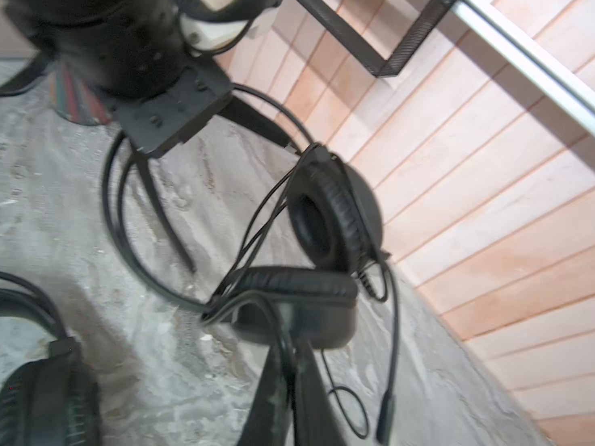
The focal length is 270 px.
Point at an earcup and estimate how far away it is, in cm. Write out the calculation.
Pixel: (329, 233)
Opposite edges: (316, 162), (354, 271)
Size in the image = sqrt((354 - 316)**2 + (271 - 162)**2) = 115 px
Real size ~ 8.9 cm
Depth = focal length * real size / size in the image = 270 * 8.9 / 115 = 20.9 cm
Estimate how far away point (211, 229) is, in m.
0.414
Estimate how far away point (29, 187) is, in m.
0.326
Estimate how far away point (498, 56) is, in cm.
41.0
